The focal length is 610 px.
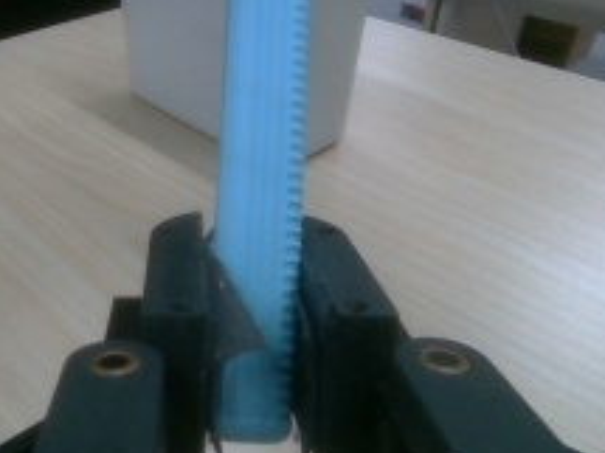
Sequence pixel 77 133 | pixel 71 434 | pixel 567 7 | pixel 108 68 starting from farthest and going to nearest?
pixel 567 7, pixel 108 68, pixel 77 133, pixel 71 434

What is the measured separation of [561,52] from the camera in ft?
7.092

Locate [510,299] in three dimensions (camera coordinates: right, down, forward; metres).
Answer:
(0.084, 0.030, 0.275)

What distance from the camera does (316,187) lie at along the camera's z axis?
329 mm

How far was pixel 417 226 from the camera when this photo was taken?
0.310 metres

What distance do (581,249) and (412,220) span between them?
0.246ft

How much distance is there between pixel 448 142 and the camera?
381 mm

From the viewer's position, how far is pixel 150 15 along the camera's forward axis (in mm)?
342

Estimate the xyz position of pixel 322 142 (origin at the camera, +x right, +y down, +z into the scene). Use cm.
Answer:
(0.9, -4.7, 35.2)

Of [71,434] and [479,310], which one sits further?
[479,310]

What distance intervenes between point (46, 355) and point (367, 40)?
1.228ft

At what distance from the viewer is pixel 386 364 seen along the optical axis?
77 millimetres

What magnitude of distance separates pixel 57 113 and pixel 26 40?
5.14 inches

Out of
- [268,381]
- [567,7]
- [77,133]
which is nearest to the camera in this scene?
[268,381]

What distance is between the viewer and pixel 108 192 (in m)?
0.305

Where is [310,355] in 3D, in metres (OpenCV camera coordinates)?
(0.001, 0.017, 0.081)

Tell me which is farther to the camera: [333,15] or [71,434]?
[333,15]

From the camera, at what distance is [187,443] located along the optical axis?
7.3 cm

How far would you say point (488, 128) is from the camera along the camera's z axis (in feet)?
1.309

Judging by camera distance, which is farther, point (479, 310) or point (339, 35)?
point (339, 35)

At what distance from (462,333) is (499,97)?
0.763 ft

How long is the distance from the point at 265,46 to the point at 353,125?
0.305 metres

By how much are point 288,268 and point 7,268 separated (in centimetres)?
21.0
